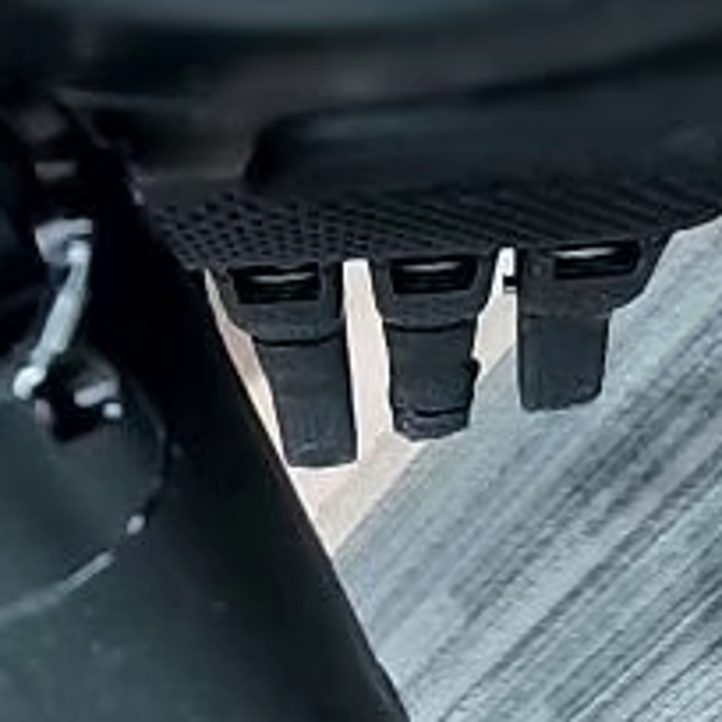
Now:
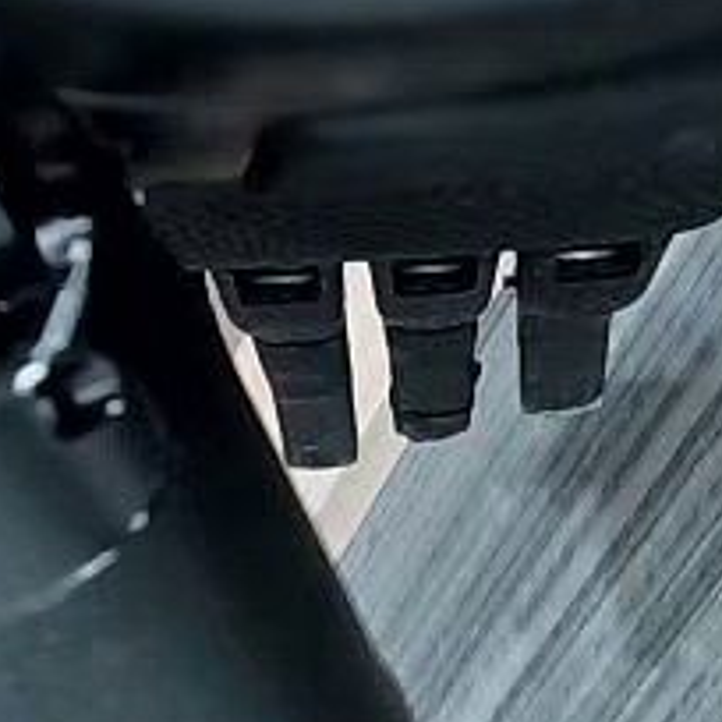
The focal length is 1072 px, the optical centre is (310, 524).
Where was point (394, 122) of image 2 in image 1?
on the gripper
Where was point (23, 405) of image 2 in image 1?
on the gripper
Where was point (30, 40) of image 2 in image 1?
on the gripper
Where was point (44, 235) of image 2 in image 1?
on the gripper
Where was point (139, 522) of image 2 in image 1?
on the gripper
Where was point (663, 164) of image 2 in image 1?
on the gripper
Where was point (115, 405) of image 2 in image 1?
on the gripper
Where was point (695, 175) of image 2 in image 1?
on the gripper
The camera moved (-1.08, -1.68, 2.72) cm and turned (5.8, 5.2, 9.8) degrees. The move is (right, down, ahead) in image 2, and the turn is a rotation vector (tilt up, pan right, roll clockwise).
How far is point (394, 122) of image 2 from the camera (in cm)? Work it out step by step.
Same point in image 1: it moves with the camera, so can't triangulate
Depth by eye ≈ 6.0 cm
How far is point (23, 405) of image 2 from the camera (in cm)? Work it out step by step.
Same point in image 1: it moves with the camera, so can't triangulate
Depth by eye ≈ 5.3 cm
